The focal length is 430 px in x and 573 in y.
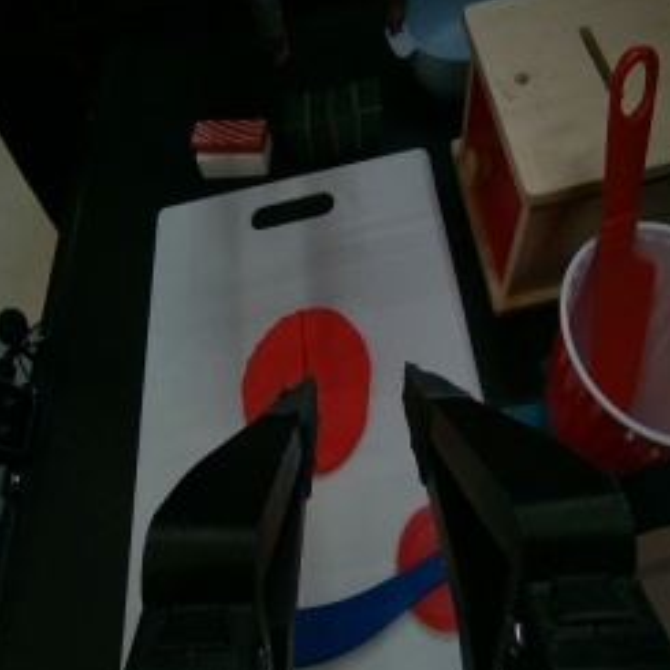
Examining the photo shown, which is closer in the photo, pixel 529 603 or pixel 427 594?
pixel 529 603

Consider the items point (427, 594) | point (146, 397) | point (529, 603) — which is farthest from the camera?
point (146, 397)

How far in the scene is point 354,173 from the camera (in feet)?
1.443

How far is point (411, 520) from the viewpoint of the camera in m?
0.293

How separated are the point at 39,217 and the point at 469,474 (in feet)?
1.847

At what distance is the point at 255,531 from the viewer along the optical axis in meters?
0.071

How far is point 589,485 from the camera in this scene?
0.243 ft

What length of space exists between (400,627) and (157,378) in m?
0.248

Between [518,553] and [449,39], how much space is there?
0.522 m

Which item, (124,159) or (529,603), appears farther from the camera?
(124,159)

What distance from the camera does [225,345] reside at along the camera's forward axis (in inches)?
14.84

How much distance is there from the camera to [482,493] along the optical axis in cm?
8.4

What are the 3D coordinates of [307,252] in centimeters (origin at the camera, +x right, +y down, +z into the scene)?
(-2.6, -5.8, 40.6)

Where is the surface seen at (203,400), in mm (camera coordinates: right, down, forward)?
(-109, 41, 359)

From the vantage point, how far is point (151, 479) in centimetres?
33.7

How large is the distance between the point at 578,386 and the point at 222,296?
0.294 meters

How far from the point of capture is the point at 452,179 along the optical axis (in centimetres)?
41.8

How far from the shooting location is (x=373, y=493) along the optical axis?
0.306m

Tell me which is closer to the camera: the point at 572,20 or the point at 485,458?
the point at 485,458

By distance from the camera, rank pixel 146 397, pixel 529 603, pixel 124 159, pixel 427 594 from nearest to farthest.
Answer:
1. pixel 529 603
2. pixel 427 594
3. pixel 146 397
4. pixel 124 159

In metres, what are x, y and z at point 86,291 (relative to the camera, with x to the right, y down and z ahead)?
(-0.250, -0.033, 0.431)

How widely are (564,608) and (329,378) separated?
0.283 metres

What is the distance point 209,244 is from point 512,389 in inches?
11.68
